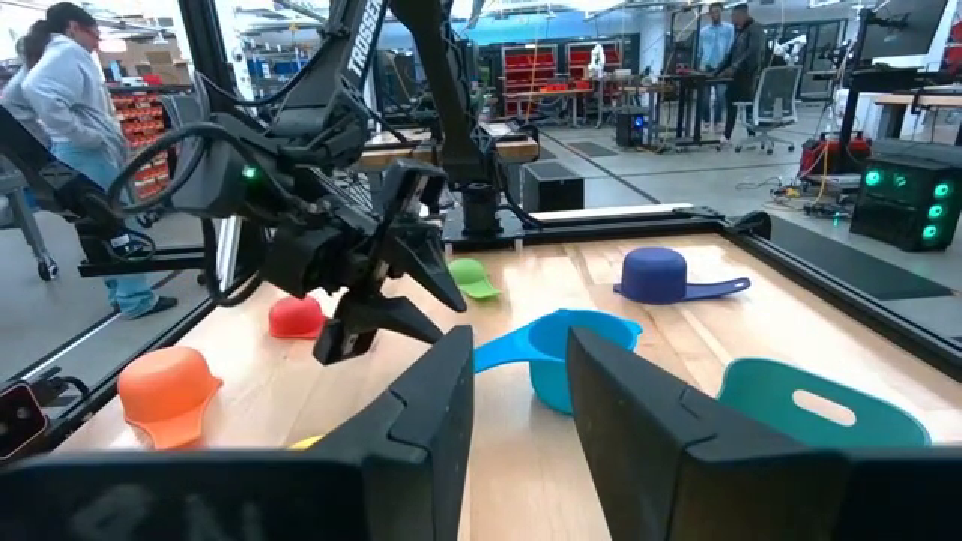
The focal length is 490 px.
> Hooking the orange cup at (x=169, y=385) and towing it rightward across the picture would take it which way, toward the centre or away from the centre?
toward the centre
> If the light blue cup at (x=532, y=344) is to end up where the orange cup at (x=169, y=385) is now, must it go right or left in the camera view?
left
